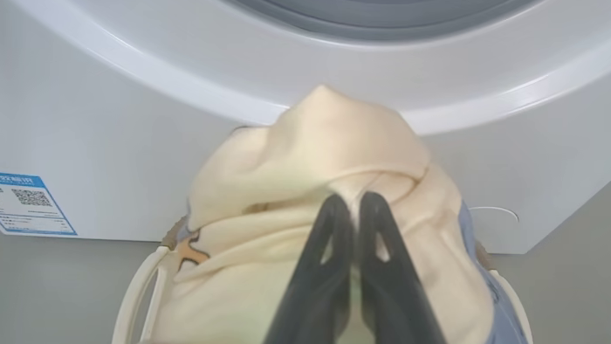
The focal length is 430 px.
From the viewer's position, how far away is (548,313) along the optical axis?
0.488 meters

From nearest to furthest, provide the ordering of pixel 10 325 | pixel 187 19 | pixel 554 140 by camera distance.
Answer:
1. pixel 187 19
2. pixel 554 140
3. pixel 10 325

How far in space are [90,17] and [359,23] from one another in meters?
0.155

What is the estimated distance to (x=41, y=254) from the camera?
465mm

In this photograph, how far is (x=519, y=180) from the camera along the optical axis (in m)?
0.395

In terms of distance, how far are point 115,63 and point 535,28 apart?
267mm

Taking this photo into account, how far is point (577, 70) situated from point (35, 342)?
49.8cm

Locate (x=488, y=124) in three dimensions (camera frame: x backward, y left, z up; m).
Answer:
(-0.323, -0.142, 0.036)

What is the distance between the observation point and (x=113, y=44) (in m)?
0.267

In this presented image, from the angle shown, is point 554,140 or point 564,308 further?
point 564,308

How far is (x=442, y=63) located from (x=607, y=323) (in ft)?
1.361

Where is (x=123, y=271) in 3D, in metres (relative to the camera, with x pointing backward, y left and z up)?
(-0.465, 0.177, -0.097)

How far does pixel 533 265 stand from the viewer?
52.0cm

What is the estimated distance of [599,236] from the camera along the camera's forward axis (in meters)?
0.555

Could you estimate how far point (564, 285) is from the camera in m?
0.509

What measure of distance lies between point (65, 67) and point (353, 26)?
0.175 meters

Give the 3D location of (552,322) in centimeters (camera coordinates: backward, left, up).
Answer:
(-48.1, -28.2, -17.4)

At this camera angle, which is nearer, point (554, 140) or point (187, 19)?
point (187, 19)

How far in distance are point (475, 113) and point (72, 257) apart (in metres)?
0.407

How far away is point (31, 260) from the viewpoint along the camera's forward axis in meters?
0.460

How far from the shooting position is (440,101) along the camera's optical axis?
12.54 inches

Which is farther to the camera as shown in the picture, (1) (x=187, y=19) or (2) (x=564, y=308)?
(2) (x=564, y=308)

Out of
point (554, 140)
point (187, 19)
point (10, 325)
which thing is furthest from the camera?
point (10, 325)
